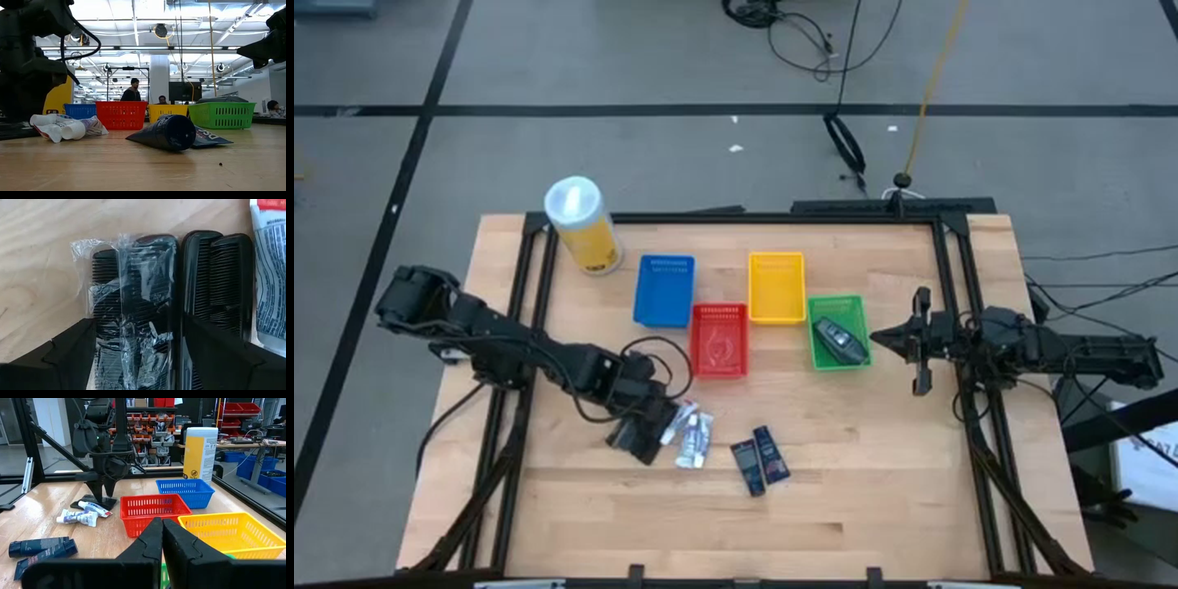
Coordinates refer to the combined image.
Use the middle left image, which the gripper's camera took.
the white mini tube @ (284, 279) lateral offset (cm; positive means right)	7
